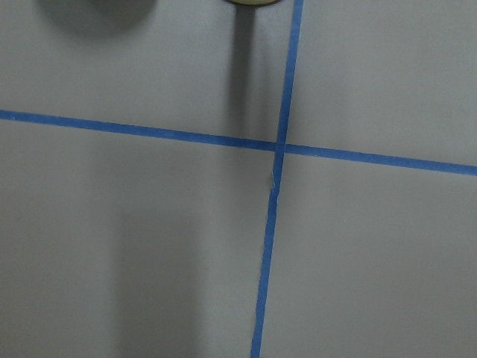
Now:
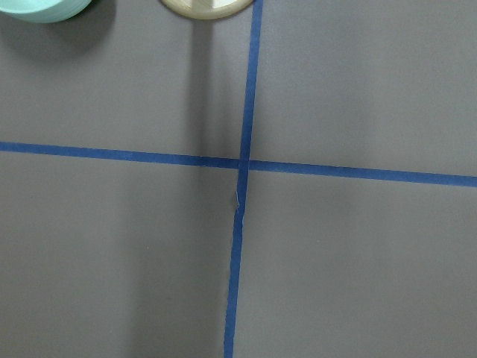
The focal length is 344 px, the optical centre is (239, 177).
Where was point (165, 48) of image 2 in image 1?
[207, 30]
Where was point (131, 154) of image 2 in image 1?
[173, 132]
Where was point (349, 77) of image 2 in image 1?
[382, 69]
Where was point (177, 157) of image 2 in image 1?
[217, 138]
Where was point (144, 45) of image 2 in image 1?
[187, 26]
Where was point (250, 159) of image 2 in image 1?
[286, 142]
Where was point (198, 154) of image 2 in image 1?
[238, 136]
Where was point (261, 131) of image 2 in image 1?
[297, 117]
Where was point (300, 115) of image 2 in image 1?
[335, 104]
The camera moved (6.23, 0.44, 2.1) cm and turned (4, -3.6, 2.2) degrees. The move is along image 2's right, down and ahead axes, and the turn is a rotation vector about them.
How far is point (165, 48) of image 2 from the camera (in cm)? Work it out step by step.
In image 1: (207, 30)
Lens distortion: small
Corrected for the turn = (207, 30) rotated by (-4, 3.6, -2.2) degrees = (224, 59)
Disparity in x = 224 - 165 = 59 px
Pixels from centre = 224 - 239 = -15 px
Depth = (focal length * move right - pixels from centre * move ahead) / disparity = (344 * 6.23 - (-15) * 2.1) / 59 = (2143.12 - (-31.5)) / 59 = 2174.62 / 59 = 36.9 cm
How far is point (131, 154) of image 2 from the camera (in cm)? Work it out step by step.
In image 1: (173, 132)
Lens distortion: small
Corrected for the turn = (173, 132) rotated by (-4, 3.6, -2.2) degrees = (194, 159)
Disparity in x = 194 - 131 = 63 px
Pixels from centre = 194 - 239 = -45 px
Depth = (focal length * move right - pixels from centre * move ahead) / disparity = (344 * 6.23 - (-45) * 2.1) / 63 = (2143.12 - (-94.5)) / 63 = 2237.62 / 63 = 35.5 cm
